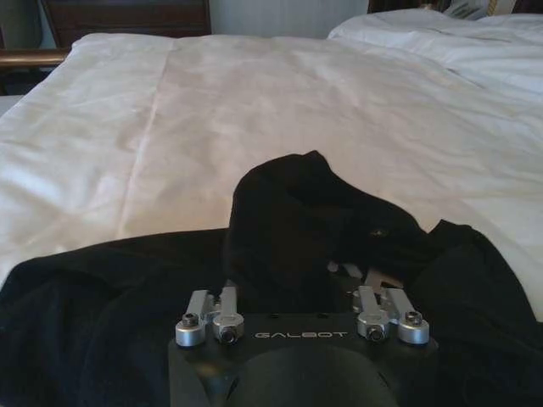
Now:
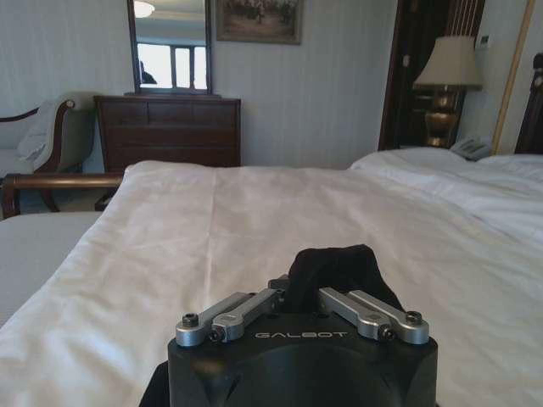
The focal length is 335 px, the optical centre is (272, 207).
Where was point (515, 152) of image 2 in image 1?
[513, 11]
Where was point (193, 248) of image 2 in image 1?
[137, 101]
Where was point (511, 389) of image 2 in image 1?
[448, 199]
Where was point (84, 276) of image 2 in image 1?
[14, 129]
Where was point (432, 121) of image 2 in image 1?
out of view
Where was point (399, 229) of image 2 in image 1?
[366, 80]
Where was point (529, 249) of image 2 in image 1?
[500, 95]
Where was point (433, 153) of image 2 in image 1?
[419, 14]
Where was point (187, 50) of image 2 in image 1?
out of view
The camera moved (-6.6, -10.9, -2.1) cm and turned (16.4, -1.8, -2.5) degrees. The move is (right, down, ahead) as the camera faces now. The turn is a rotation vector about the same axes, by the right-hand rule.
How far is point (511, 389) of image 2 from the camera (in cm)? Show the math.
In image 1: (448, 199)
Lens distortion: small
Without the rotation = (448, 199) rotated by (-16.4, 1.8, 2.5) degrees = (467, 306)
Shift in y = 306 - 389 = -83 px
Pixels from centre = 306 - 207 = 99 px
Depth = (focal length · move down - pixels from centre · move ahead) / shift = (335 · (-10.9) - 99 · (-2.1)) / (-83) = (-3651.5 - (-207.9)) / (-83) = -3443.6 / (-83) = 41.5 cm
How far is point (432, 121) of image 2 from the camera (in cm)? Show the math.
In image 1: out of view, so can't triangulate
Depth ≈ 232.0 cm
